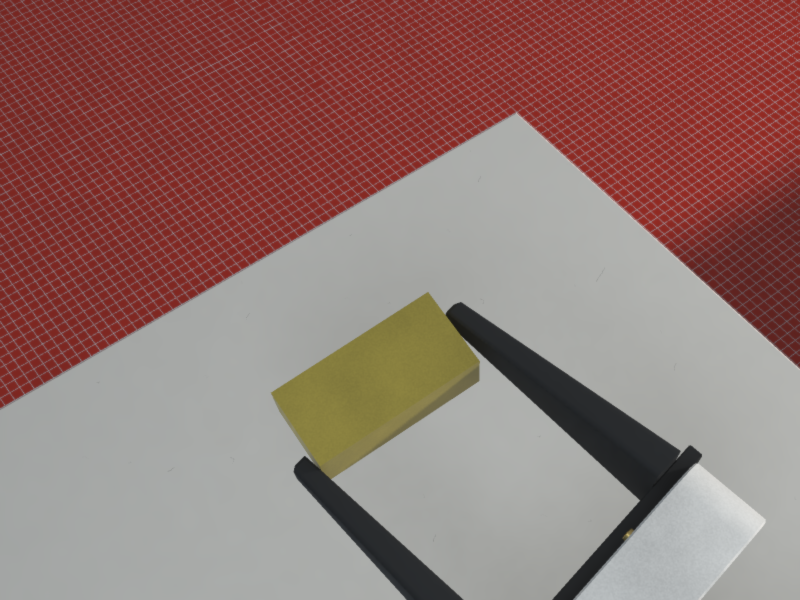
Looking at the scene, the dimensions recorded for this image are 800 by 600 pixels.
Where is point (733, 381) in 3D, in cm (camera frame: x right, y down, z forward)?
(17.2, 4.2, 65.5)

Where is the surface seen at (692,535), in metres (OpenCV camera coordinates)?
(0.099, 0.080, 0.431)

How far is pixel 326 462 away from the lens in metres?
0.458

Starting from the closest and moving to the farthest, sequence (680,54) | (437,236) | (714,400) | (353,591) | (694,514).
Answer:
(694,514) < (353,591) < (714,400) < (437,236) < (680,54)

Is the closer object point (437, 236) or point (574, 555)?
point (574, 555)

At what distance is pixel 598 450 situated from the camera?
0.469 m

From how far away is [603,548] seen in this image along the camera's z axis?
44.5 centimetres

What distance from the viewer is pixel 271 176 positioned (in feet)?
6.132

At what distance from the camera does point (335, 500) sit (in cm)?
45.4

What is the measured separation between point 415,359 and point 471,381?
27 mm

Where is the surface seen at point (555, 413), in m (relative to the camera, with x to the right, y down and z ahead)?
(0.058, 0.042, 0.474)

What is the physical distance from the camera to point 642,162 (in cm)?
189.7

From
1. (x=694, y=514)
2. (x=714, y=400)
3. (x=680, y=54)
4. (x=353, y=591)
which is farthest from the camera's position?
(x=680, y=54)

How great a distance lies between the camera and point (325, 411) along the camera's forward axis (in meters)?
0.465

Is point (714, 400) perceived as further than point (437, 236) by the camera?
No

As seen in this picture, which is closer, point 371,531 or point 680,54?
point 371,531

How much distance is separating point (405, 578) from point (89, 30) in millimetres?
1761

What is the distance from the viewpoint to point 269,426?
2.084 feet

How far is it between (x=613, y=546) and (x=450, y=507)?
17.4 centimetres

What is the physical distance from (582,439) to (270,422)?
21.1 cm

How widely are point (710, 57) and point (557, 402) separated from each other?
1.680 m

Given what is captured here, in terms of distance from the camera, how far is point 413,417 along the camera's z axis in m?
0.477

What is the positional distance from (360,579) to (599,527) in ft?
0.383
